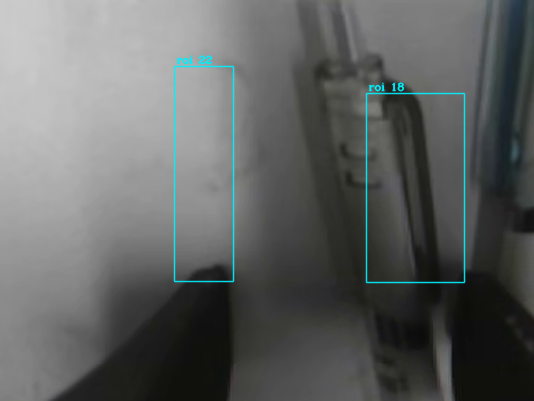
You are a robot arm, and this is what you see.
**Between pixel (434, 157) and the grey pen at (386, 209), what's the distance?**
1.3 cm

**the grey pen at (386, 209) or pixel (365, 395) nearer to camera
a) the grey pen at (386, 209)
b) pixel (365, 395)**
a)

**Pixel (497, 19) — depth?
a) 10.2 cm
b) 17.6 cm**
a)

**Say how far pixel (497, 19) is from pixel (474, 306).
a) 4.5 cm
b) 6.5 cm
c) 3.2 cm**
a)

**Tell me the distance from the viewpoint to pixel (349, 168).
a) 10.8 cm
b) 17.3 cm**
a)

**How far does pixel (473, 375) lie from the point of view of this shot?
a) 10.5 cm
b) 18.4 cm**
a)

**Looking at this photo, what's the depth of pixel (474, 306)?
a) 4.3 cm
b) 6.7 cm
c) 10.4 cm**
c)

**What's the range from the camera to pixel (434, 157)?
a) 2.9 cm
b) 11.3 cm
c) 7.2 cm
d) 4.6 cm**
b)

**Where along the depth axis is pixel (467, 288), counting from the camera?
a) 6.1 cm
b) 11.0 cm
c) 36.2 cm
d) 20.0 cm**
b)

